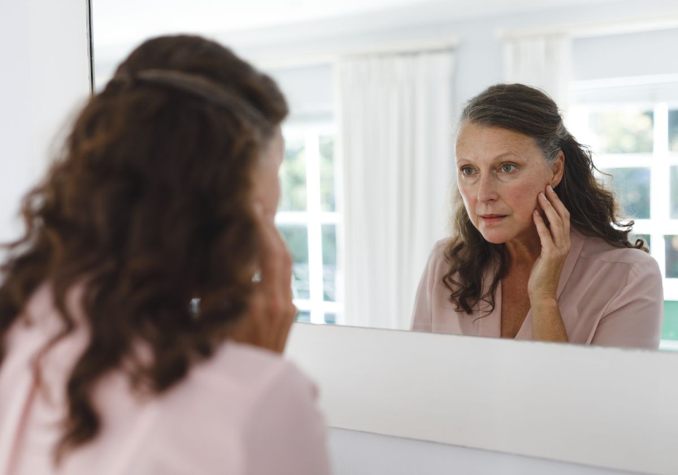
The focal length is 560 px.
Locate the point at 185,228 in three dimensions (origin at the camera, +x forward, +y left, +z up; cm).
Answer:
(38, 10, 1)

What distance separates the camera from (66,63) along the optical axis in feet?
3.13

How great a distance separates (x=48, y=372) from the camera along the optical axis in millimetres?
408

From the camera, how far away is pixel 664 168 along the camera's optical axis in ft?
2.14

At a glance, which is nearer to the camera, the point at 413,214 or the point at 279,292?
the point at 279,292

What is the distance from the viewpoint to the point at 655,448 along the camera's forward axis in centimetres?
64

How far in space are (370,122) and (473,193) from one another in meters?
0.17

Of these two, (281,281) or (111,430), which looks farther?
(281,281)

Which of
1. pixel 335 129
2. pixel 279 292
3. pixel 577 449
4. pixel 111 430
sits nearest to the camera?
pixel 111 430

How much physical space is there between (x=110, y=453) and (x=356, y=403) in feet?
1.50

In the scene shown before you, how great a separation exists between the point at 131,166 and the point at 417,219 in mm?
439

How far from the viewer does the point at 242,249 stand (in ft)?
1.31

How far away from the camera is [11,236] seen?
1.02m

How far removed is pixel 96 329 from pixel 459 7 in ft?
1.89

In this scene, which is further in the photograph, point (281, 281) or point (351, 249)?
point (351, 249)

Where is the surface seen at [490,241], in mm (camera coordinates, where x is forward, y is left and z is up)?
(739, -201, -6)

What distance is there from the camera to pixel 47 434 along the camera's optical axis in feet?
1.35

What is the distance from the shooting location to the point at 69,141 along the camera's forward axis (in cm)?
45

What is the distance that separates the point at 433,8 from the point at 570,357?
18.6 inches

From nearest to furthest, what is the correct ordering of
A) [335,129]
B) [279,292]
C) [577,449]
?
[279,292] < [577,449] < [335,129]

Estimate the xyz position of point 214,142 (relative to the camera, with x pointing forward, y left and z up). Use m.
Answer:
(0.41, 0.09, 0.07)

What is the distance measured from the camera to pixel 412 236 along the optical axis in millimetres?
754

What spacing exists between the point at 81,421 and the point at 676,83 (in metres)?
0.68
